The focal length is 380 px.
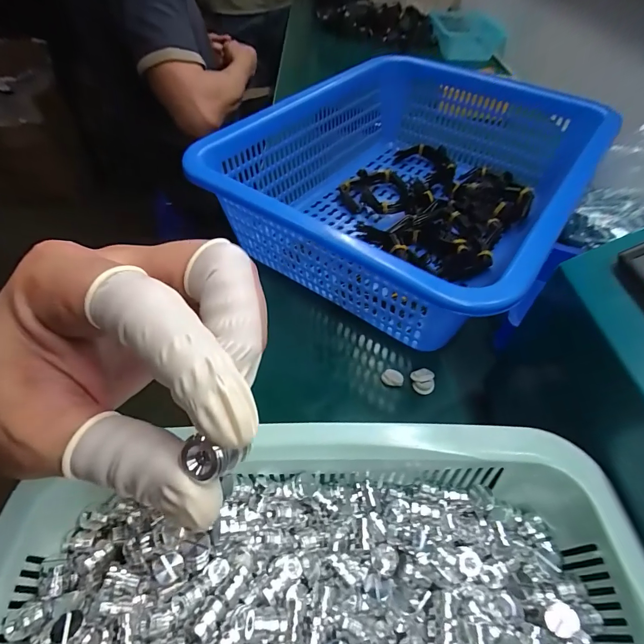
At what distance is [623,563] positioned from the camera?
0.189m

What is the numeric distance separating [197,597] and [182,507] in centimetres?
13.4

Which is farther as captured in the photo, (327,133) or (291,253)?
(327,133)

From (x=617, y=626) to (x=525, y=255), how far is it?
0.769 ft

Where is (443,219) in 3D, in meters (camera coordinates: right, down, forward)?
(0.157, -0.133, 0.489)

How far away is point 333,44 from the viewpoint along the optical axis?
1.104m

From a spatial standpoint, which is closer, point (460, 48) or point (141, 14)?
point (141, 14)

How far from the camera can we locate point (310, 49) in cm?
114.1

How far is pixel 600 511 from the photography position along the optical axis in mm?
199

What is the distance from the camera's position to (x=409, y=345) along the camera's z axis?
0.397 meters

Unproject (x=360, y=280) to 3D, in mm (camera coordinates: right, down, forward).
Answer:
(36, -39, 356)

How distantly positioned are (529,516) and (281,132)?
471mm

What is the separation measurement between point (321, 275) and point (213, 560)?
0.263 meters

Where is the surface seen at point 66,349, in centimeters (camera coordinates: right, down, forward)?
(-7.7, 0.8, 11.3)

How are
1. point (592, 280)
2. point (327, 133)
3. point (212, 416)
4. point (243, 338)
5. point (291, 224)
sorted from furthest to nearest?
point (327, 133), point (291, 224), point (592, 280), point (243, 338), point (212, 416)

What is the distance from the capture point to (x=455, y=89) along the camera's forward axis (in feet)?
1.937

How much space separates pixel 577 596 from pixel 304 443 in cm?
16.4

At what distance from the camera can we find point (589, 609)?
0.194 metres

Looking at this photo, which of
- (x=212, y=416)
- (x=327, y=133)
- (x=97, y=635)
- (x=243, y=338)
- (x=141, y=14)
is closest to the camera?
(x=212, y=416)

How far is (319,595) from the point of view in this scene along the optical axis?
0.610 ft

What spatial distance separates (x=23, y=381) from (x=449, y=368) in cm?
37.3

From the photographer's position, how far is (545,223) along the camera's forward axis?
0.329 m
